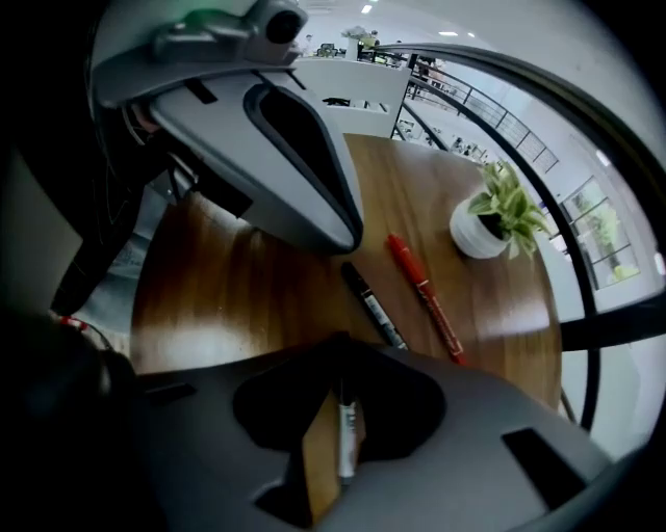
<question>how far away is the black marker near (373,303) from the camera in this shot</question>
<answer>I'd estimate 0.112m.</answer>
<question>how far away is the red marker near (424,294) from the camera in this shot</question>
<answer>I'd estimate 0.116m.</answer>
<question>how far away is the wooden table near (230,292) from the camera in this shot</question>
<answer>I'd estimate 0.116m.</answer>
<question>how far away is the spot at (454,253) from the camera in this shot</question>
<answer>I'd estimate 0.140m.</answer>
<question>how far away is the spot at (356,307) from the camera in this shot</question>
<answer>I'd estimate 0.117m.</answer>
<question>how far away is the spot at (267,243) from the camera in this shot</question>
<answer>I'd estimate 0.135m.</answer>
